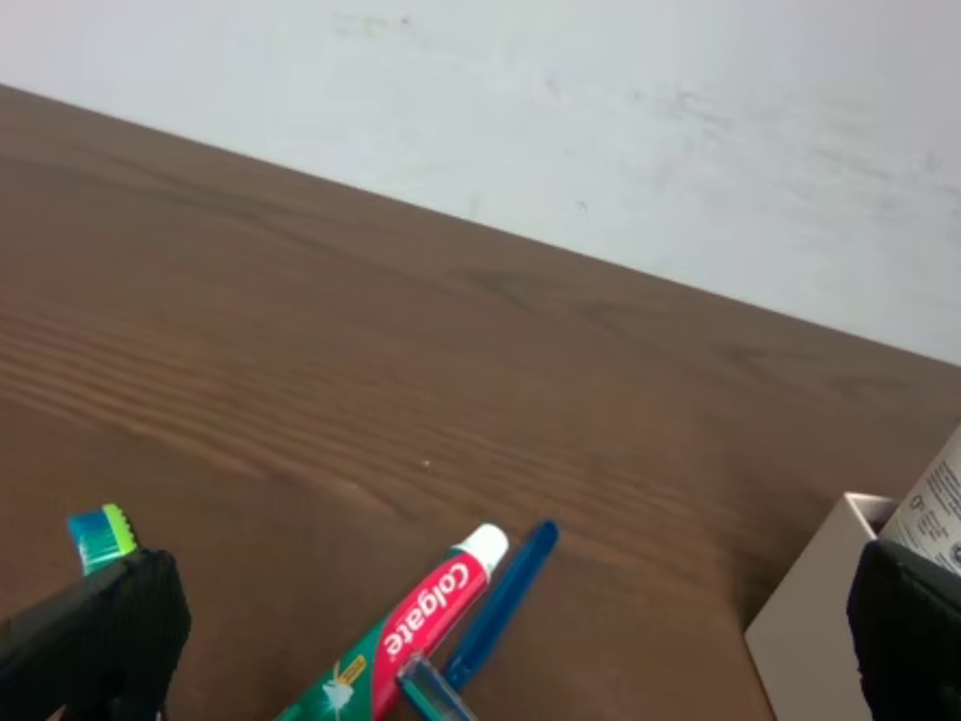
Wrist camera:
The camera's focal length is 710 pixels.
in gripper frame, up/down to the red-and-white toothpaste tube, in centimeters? 13.8 cm down
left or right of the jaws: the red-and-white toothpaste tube Left
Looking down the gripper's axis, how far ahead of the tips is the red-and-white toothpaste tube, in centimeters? Approximately 8.7 cm
